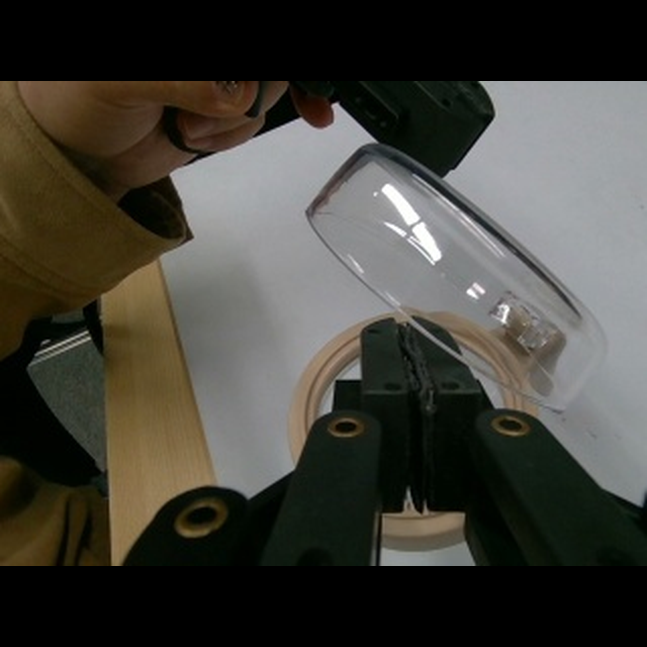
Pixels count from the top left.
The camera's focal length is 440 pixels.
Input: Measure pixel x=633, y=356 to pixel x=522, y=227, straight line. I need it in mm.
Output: 119 mm
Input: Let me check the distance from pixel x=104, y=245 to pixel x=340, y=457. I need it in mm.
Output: 207 mm
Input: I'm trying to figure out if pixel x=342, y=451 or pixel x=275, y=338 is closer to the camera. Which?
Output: pixel x=342, y=451
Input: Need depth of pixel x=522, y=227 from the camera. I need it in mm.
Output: 297 mm
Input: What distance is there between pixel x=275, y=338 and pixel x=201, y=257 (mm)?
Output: 113 mm
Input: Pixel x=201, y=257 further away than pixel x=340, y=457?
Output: yes
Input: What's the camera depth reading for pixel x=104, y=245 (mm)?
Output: 227 mm
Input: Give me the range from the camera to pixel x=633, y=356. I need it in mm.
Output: 219 mm
